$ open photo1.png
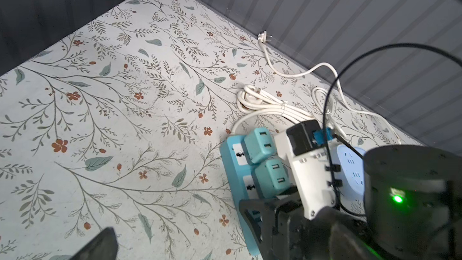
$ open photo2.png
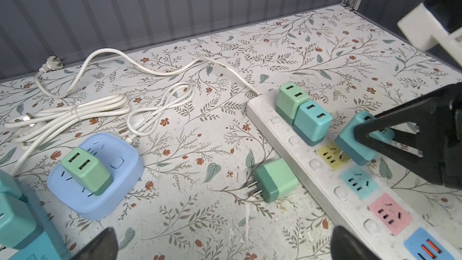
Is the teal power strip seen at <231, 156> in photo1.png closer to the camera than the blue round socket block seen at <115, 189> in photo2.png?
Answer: No.
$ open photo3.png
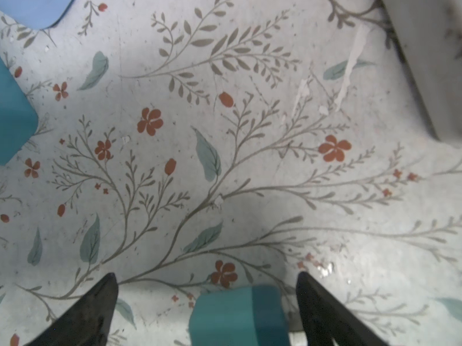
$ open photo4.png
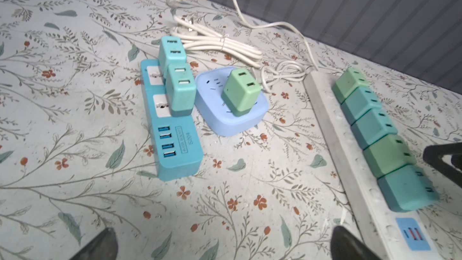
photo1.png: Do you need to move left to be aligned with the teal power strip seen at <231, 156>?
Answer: No.
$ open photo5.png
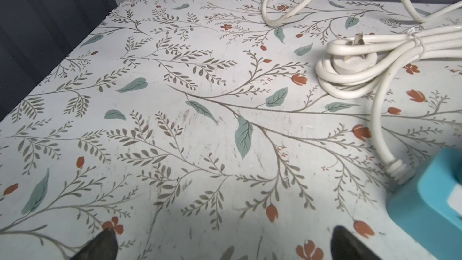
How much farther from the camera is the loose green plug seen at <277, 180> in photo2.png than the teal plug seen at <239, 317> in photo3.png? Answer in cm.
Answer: 19 centimetres.
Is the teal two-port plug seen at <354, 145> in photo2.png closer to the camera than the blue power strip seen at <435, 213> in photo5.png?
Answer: No.
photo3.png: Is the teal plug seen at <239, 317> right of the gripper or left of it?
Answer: Right.
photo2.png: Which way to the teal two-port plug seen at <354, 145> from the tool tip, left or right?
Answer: Right.
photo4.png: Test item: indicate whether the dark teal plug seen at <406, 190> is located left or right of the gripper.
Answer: Right.
